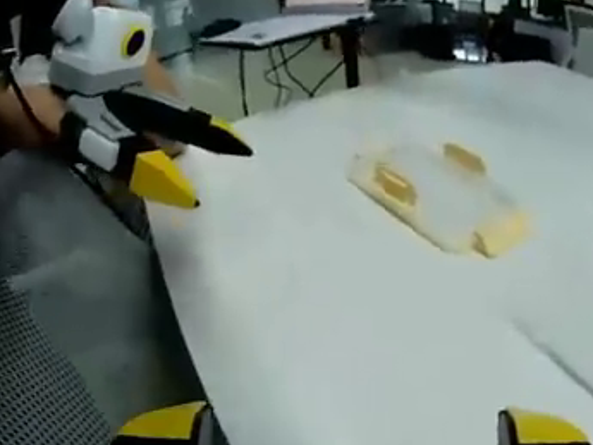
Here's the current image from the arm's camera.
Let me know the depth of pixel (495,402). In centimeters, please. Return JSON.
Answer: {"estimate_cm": 16.9}
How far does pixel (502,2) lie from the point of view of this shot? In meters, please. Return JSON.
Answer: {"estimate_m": 4.062}
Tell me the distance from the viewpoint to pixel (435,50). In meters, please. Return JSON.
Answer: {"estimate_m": 4.620}
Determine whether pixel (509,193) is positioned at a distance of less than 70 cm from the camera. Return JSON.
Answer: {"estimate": true}
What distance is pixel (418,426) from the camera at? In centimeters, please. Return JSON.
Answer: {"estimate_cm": 17.0}
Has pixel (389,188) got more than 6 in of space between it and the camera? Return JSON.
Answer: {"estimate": true}
